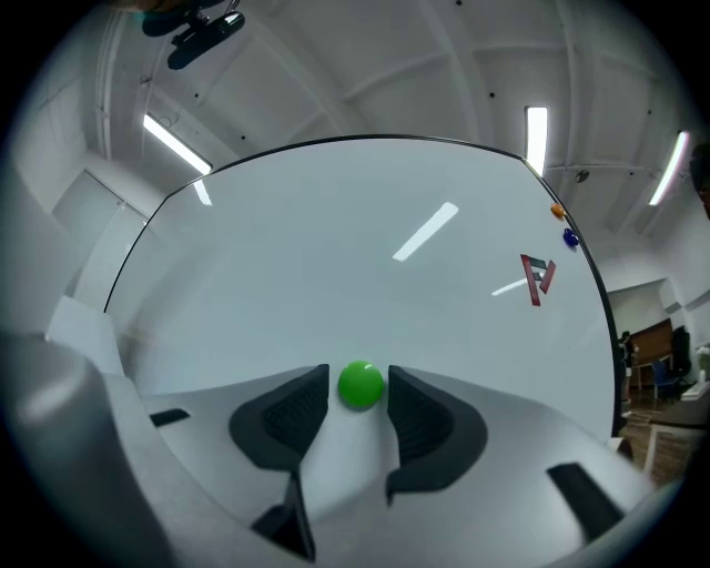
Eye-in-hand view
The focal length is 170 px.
From where the picture was taken, the point at (356, 178) is about 21.7 centimetres away.
Looking at the point at (334, 242) and the point at (229, 208), the camera sits closer to the point at (334, 242).
distance from the point at (229, 208) to the point at (232, 294) is roughly 18.6 centimetres
